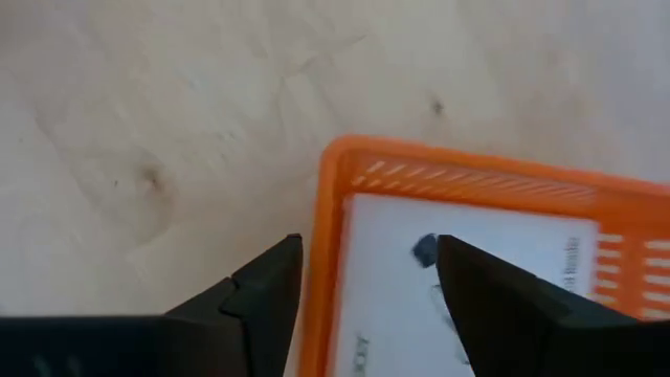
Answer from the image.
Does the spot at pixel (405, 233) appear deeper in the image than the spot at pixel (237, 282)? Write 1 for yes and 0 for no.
1
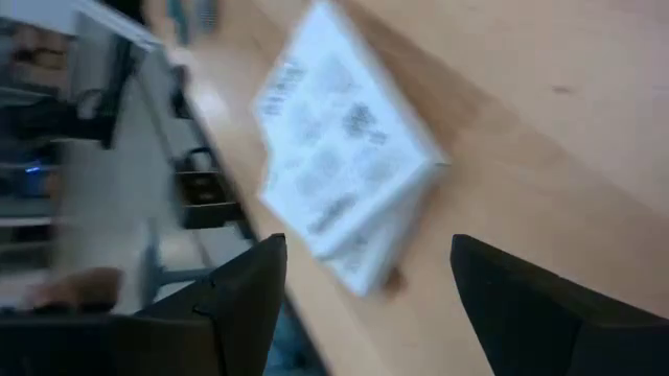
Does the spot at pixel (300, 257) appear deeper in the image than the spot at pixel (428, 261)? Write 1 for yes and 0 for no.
1
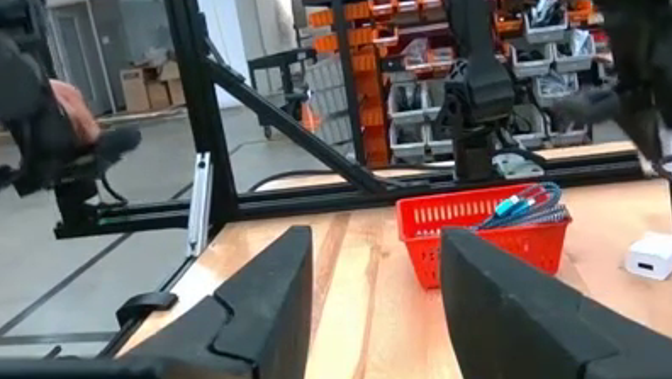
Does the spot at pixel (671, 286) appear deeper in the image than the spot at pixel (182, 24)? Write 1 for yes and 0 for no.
0
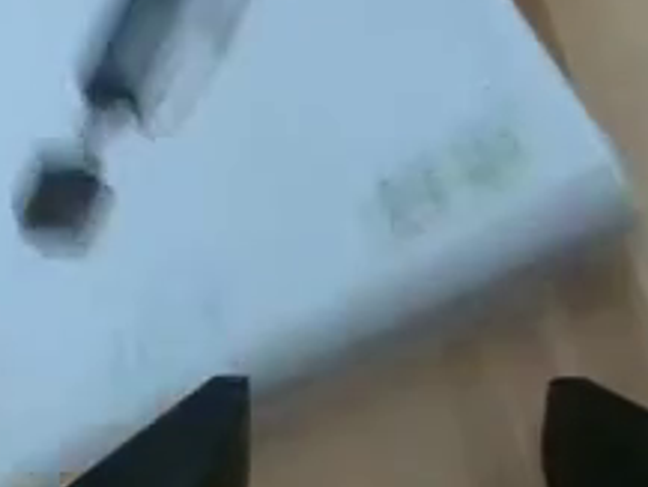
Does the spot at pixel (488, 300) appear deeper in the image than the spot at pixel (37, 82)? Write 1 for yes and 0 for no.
0
